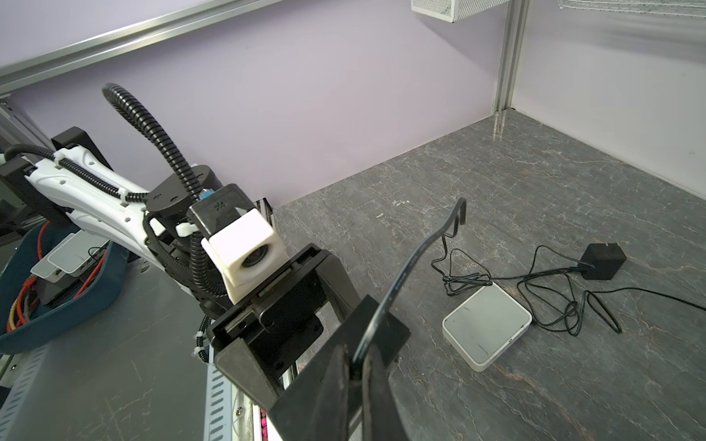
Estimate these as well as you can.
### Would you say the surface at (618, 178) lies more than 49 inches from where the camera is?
nope

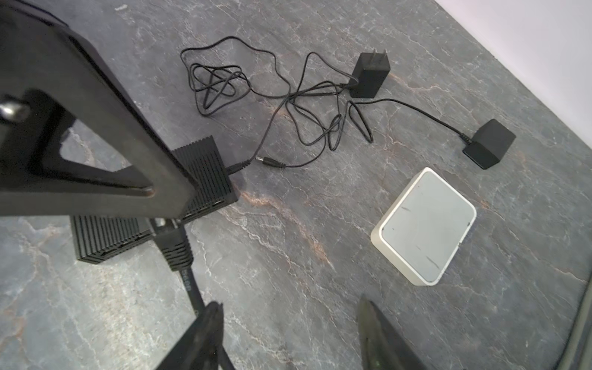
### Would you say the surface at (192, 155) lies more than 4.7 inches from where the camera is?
yep

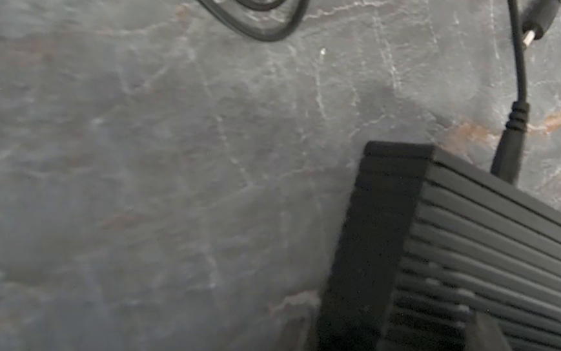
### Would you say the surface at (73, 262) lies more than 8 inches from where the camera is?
nope

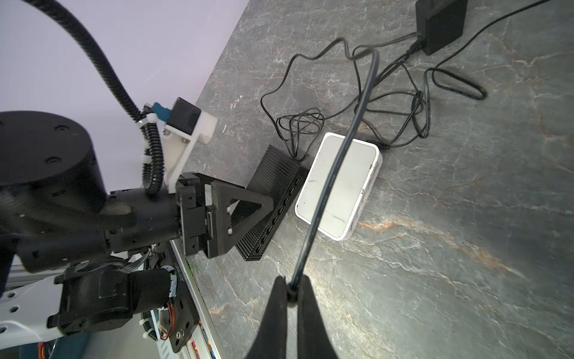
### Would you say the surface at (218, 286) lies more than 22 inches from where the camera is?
nope

